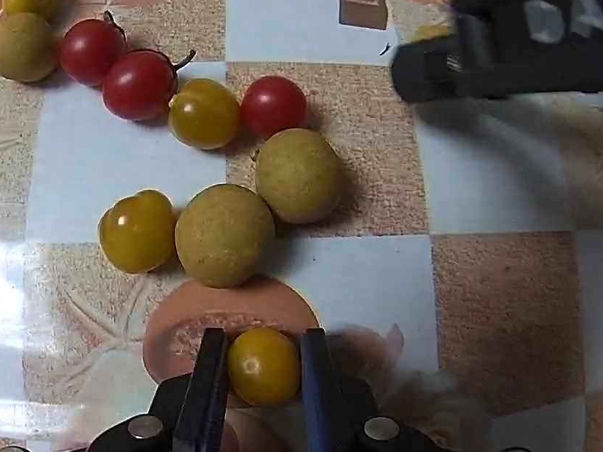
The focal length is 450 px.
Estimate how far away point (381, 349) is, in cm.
13.2
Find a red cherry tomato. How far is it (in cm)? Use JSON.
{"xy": [274, 105], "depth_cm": 13.0}
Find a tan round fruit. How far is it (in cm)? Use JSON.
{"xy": [20, 46], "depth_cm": 12.7}
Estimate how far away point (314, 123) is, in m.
0.148
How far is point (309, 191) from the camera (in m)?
0.121
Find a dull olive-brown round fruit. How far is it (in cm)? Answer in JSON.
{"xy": [226, 230], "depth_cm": 11.5}
